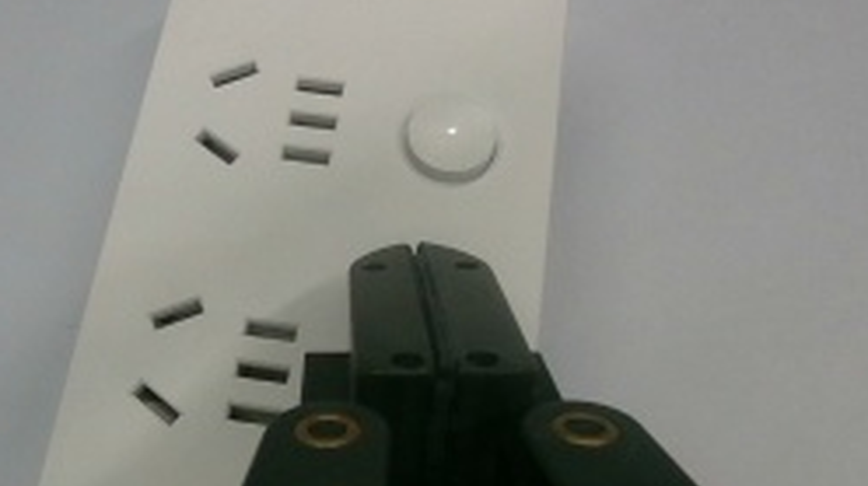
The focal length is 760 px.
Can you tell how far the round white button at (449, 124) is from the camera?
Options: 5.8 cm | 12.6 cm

12.6 cm

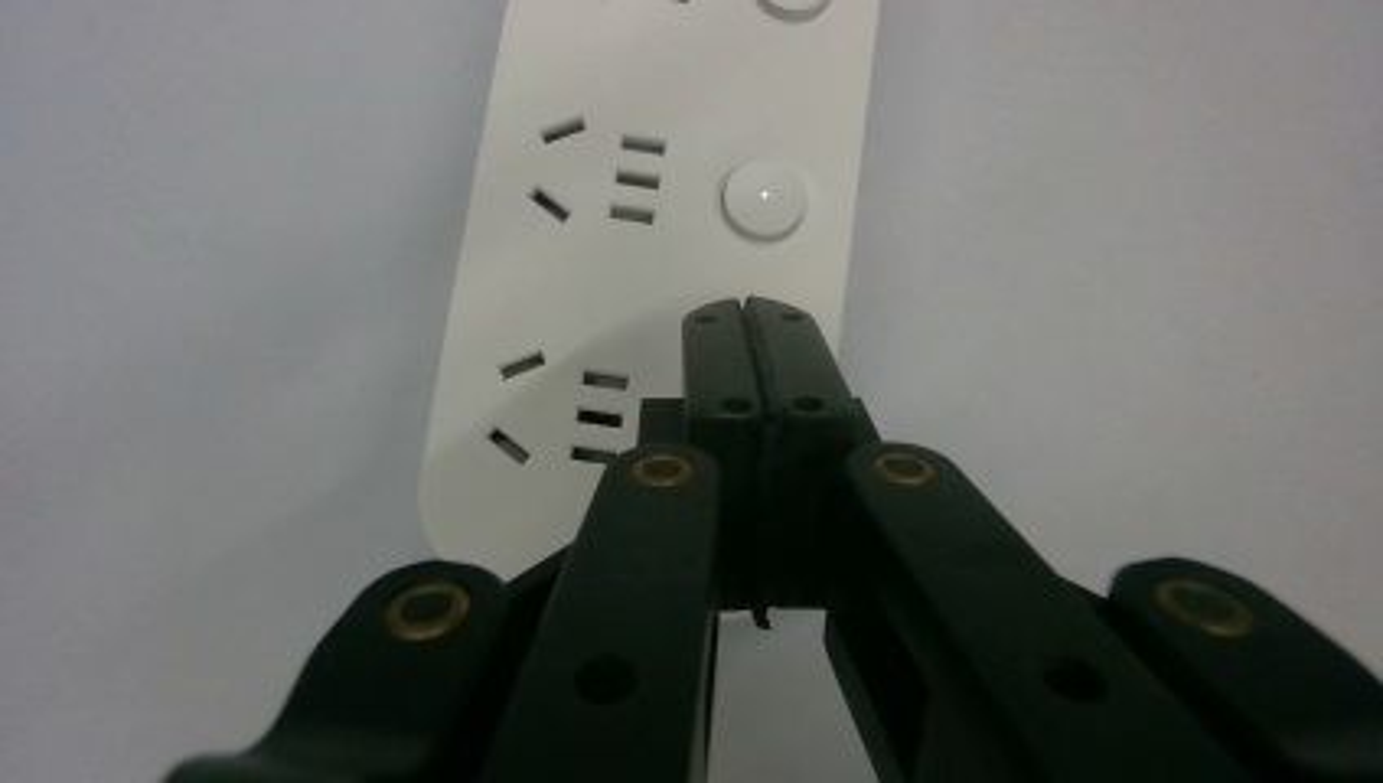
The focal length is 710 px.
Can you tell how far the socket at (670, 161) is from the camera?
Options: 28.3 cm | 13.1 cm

13.1 cm

